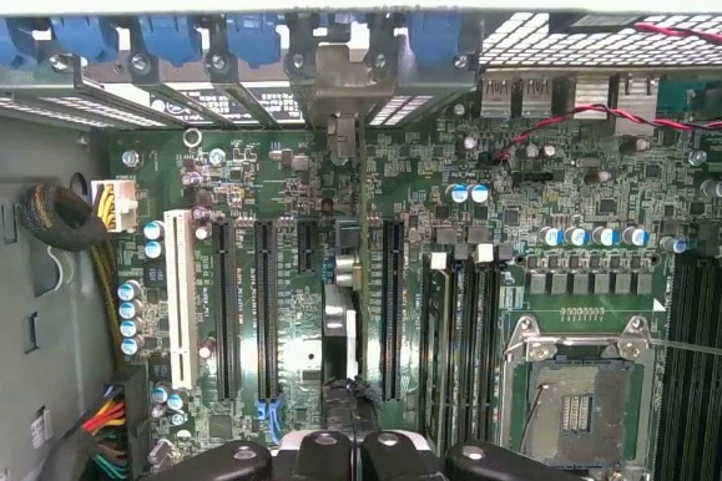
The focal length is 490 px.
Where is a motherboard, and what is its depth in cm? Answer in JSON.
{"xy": [493, 294], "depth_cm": 23.8}
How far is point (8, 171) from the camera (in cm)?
17.1
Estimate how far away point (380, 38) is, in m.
0.121
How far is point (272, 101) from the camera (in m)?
0.158
